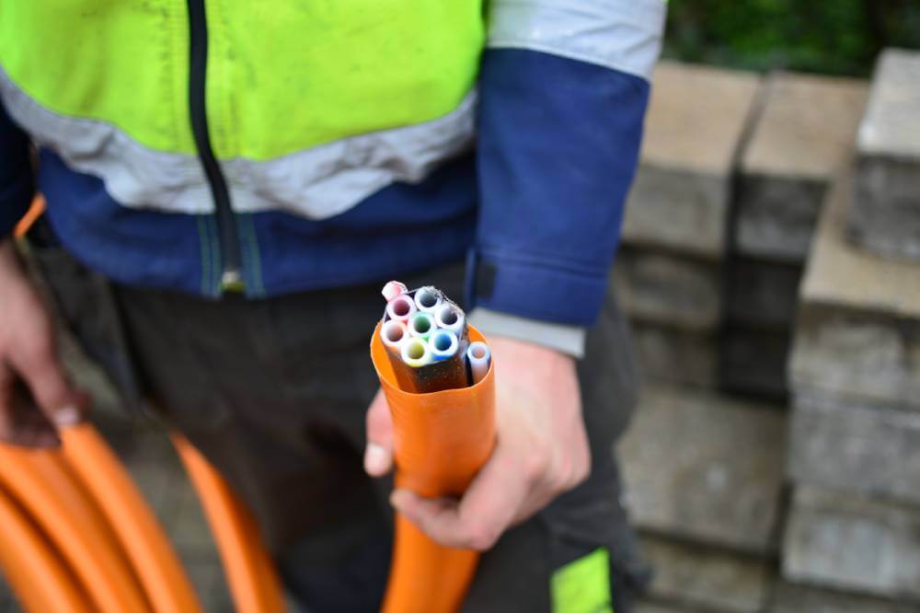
[request] camera to the sleeve cuff seen at (x=535, y=288) distance pls
Report lengths in centimeters. No need to be exact.
[reply] 119
